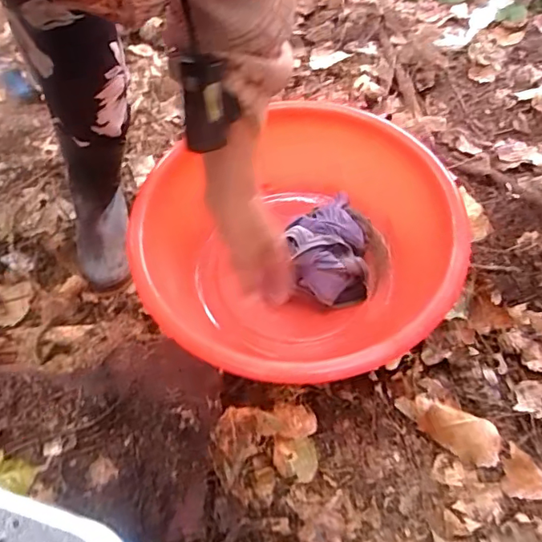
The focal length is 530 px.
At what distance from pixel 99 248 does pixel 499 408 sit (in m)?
0.678

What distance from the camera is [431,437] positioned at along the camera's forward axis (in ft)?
2.542

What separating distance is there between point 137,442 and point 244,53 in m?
0.563

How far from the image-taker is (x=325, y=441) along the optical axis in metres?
0.784

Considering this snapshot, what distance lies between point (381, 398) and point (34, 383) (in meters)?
0.505

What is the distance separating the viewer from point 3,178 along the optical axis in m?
1.035

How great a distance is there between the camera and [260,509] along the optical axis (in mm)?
734

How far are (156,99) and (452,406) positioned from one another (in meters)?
0.863

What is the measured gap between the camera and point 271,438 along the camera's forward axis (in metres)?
0.770

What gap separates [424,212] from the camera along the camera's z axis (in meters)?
0.829

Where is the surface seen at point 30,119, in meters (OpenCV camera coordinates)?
(-0.535, -0.342, 1.118)

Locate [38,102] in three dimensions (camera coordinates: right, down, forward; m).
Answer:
(-0.532, -0.390, 1.146)

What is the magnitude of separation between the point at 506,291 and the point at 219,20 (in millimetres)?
710

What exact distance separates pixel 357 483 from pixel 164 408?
0.279m

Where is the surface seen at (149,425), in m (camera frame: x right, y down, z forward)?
(-0.173, 0.208, 0.761)

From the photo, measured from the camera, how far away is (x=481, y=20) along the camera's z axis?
4.065 feet

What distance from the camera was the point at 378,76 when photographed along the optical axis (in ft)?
3.692

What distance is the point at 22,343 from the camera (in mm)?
840
